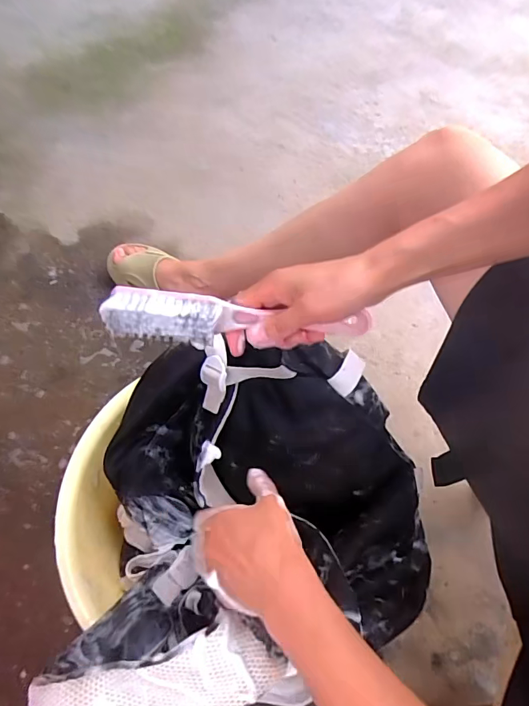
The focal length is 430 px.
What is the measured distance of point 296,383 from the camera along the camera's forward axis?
1.508 ft

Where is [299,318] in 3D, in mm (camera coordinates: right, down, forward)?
(26, -26, 321)

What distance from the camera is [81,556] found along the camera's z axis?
17.87 inches

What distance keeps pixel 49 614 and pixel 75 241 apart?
0.59 meters

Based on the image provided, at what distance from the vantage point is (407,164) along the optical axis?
417 millimetres

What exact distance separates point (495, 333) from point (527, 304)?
35 millimetres

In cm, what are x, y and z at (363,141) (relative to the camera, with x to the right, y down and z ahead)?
(21.3, -45.7, 93.7)

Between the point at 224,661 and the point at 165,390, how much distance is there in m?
0.26

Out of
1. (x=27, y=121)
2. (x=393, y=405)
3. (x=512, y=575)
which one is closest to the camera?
(x=512, y=575)

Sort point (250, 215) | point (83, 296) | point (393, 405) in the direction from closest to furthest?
point (393, 405) → point (83, 296) → point (250, 215)

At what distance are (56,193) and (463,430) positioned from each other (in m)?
0.82

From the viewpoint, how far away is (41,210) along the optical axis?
817 millimetres

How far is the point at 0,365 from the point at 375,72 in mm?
1084

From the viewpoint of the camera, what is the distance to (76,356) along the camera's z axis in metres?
0.68

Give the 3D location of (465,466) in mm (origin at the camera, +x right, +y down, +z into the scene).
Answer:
(196, 110, 423)

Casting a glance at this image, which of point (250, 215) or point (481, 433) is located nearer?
point (481, 433)

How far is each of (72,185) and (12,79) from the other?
45.3 cm

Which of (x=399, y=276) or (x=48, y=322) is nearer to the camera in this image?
(x=399, y=276)

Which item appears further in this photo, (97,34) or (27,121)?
(97,34)

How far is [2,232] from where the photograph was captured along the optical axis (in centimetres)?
79.3

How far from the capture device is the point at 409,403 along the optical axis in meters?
0.66

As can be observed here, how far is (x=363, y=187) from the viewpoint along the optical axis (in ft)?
1.43

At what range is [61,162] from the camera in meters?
0.88
